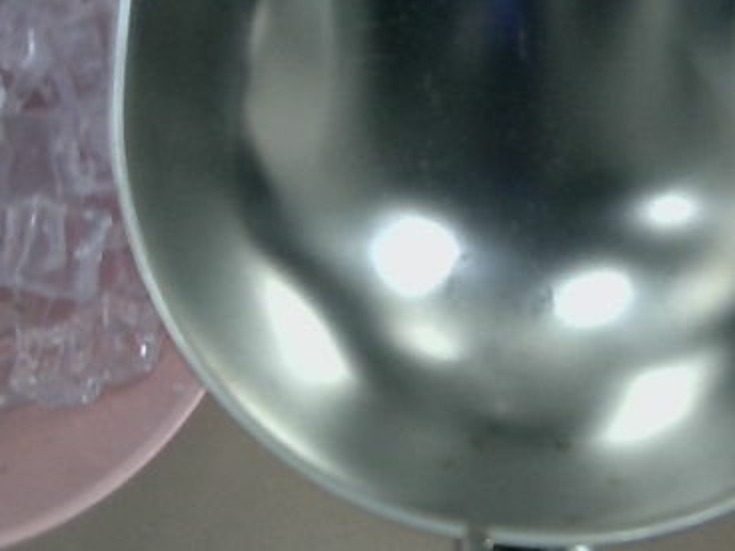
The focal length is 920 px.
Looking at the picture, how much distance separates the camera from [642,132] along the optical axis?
0.402ft

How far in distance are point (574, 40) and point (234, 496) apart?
252 millimetres

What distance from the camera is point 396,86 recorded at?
0.124 metres

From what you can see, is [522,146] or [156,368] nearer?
[522,146]

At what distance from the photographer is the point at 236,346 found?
4.58 inches

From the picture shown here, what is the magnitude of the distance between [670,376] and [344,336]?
1.65 inches

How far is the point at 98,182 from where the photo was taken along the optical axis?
0.255m

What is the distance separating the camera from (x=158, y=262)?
4.54 inches

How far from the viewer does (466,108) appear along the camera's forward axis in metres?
0.124

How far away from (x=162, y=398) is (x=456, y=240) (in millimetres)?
132

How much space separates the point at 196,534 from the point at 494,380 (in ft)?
0.822

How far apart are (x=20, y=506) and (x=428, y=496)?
162 mm

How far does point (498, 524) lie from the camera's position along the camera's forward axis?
0.106 metres

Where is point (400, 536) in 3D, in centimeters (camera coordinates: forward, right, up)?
(33.8, 1.2, -9.3)

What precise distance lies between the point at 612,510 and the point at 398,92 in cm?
6.0

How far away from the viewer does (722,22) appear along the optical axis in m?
0.122

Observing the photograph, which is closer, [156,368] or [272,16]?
[272,16]

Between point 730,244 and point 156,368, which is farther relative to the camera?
point 156,368

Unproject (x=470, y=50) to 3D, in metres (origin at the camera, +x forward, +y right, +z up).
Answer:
(0.124, 0.014, 0.031)

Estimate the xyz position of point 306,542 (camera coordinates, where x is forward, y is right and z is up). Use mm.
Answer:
(341, -21, -96)

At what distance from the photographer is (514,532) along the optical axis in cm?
10.5
